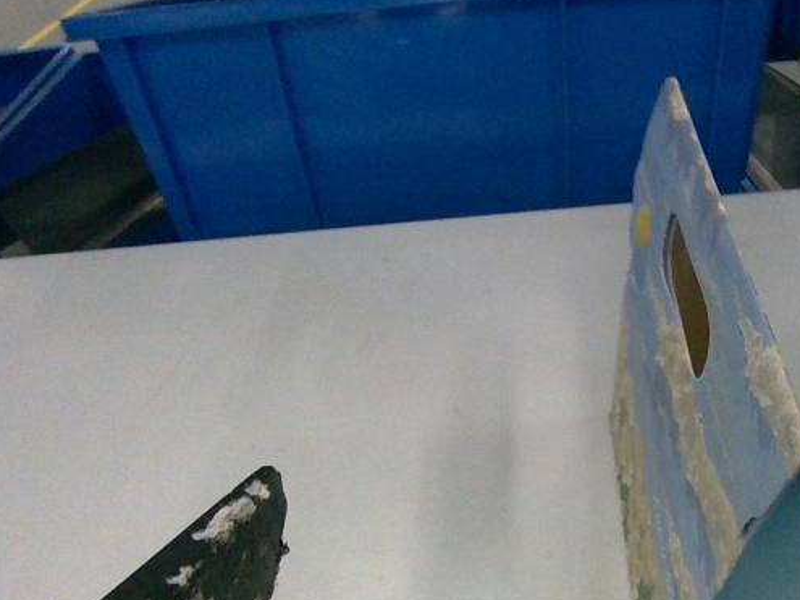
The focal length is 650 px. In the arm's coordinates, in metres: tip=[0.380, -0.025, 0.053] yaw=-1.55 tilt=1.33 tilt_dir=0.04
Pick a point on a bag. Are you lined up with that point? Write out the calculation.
Bag: at (703, 424)
Where the gripper would land if lowered vertically: below the image
Offset right in the image ~ 0.035 m
Offset up in the image ~ 0.033 m
Image right, in the arm's axes = (cos(yaw), sin(yaw)) = (cos(-1.55), sin(-1.55)) = (0.021, -1.000)
Image up, in the arm's axes = (-sin(yaw), cos(yaw)) = (1.000, 0.021)
Move = offset right * image right + offset up * image up = 0.035 * (0.021, -1.000) + 0.033 * (1.000, 0.021) = (0.034, -0.034) m
New position = tip + move = (0.380, -0.025) + (0.034, -0.034) = (0.414, -0.059) m
Distance to move = sqrt(0.034**2 + (-0.034)**2) = 0.048 m
Lined up (within 0.02 m)? 0.048 >= 0.02, so no
